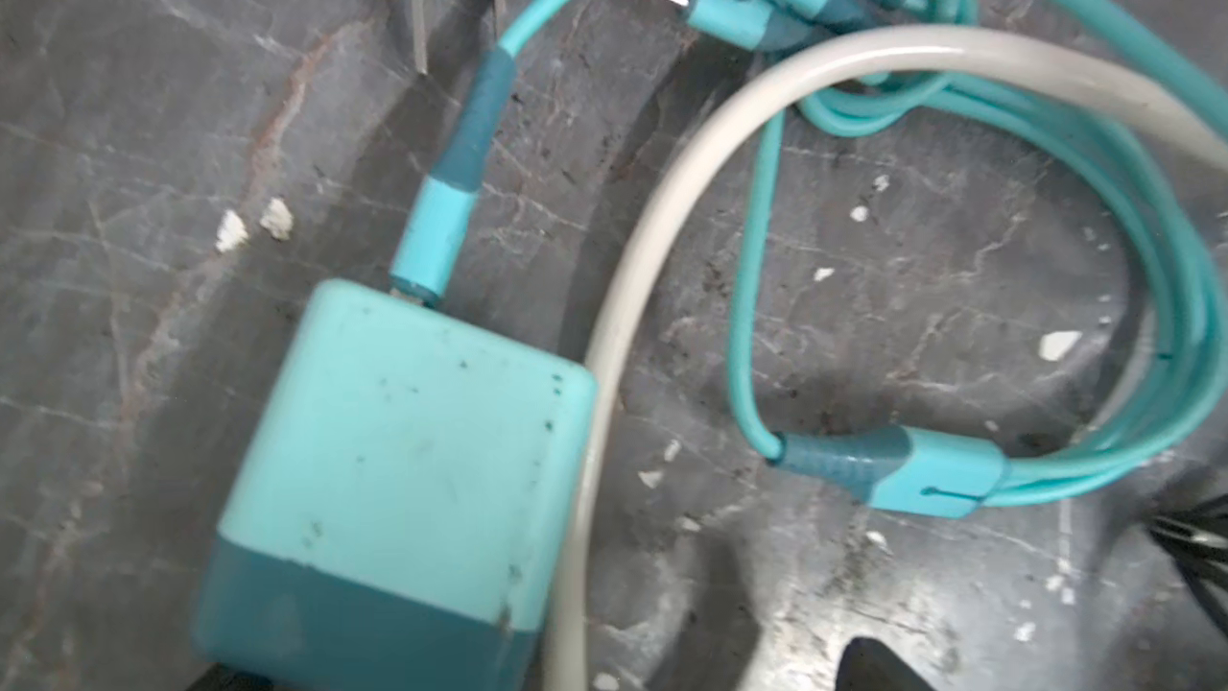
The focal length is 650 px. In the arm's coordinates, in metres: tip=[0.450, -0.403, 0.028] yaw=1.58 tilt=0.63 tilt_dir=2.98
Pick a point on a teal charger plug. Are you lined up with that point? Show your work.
Teal charger plug: at (376, 589)
Spot straight below the gripper: (549, 672)
Gap right in the image ≈ -0.024 m
Gap up in the image ≈ 0.016 m
Image right, in the arm's axes = (cos(yaw), sin(yaw)) = (cos(1.58), sin(1.58)) = (-0.009, 1.000)
Image up, in the arm's axes = (-sin(yaw), cos(yaw)) = (-1.000, -0.009)
Move = gap right * image right + gap up * image up = -0.024 * (-0.009, 1.000) + 0.016 * (-1.000, -0.009) = (-0.016, -0.024) m
New position = tip + move = (0.450, -0.403) + (-0.016, -0.024) = (0.434, -0.427) m
Length of the move = sqrt((-0.016)^2 + (-0.024)^2) = 0.029 m
Lined up (within 0.02 m)? 0.029 >= 0.02, so no
